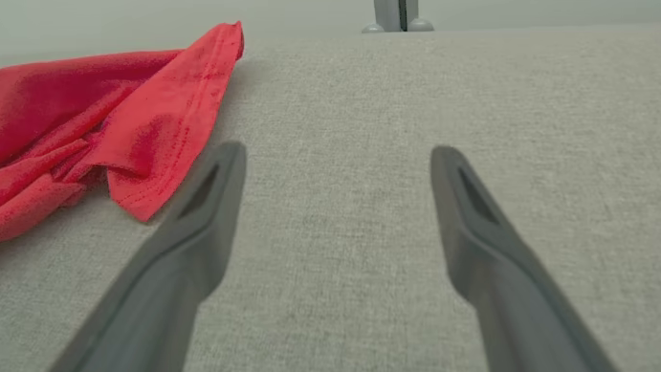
Identify whichever of the point at (249, 342) and the point at (185, 257) lies farther from the camera. Reply in plain English.
=> It's the point at (249, 342).
Does the point at (331, 301) fall at a range of less than 9 centimetres from the camera? Write 1 for yes and 0 for no.
=> 0
Can you estimate how far the point at (331, 301) is from the point at (276, 171)? Reply in plain English.
=> That's roughly 8.7 centimetres.
Distance, the point at (562, 157) to the point at (249, 320)? Reply in plain English.
=> Close to 16.7 centimetres.
